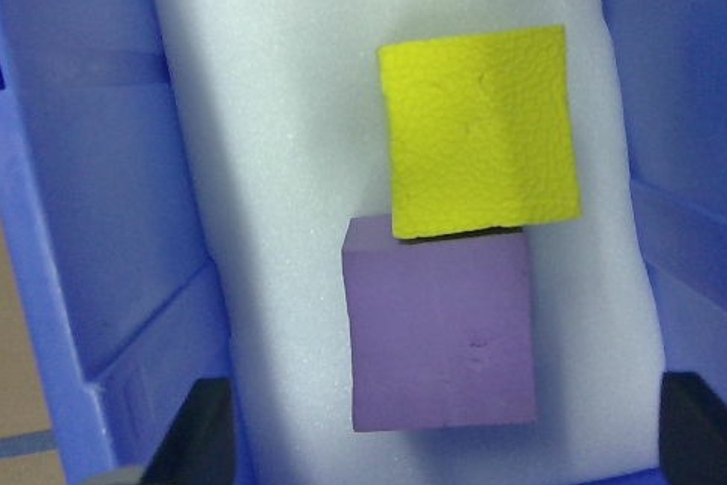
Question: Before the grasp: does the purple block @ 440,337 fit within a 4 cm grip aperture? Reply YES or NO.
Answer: NO

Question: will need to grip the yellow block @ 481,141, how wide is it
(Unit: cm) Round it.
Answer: 6 cm

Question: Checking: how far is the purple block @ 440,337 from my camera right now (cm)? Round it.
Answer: 22 cm

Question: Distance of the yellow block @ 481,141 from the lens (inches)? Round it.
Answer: 8 in

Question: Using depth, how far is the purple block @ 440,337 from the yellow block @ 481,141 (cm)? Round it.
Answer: 6 cm

